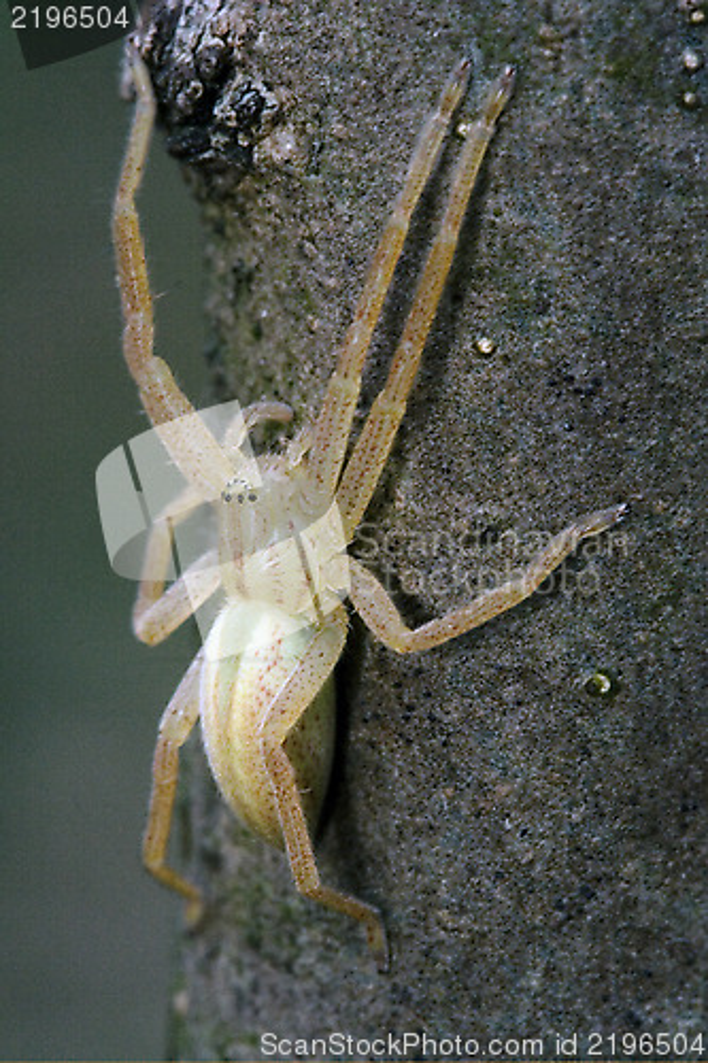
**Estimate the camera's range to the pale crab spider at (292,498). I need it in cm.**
About 5.6 cm.

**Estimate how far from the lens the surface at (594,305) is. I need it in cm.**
About 4.5 cm.

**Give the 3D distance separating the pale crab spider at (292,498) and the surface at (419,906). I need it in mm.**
About 16 mm.

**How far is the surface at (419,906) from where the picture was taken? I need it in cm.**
About 5.1 cm.

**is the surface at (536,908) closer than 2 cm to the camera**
Nope.

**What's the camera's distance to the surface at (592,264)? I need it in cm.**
About 4.5 cm.

